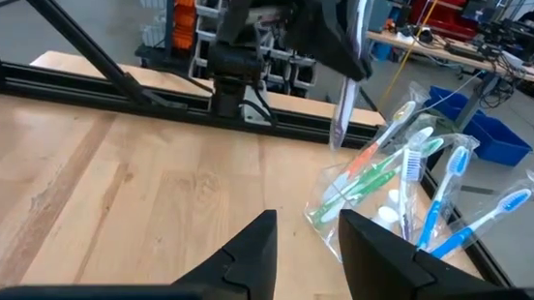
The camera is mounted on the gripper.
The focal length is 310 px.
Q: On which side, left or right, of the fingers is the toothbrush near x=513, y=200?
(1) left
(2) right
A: 2
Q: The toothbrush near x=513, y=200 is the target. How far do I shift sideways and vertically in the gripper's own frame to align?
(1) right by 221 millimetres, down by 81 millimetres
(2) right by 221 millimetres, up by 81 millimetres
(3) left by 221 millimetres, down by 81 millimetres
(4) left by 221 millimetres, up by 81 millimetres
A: 1
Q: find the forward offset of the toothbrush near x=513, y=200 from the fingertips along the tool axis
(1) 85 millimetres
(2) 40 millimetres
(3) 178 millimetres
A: 3
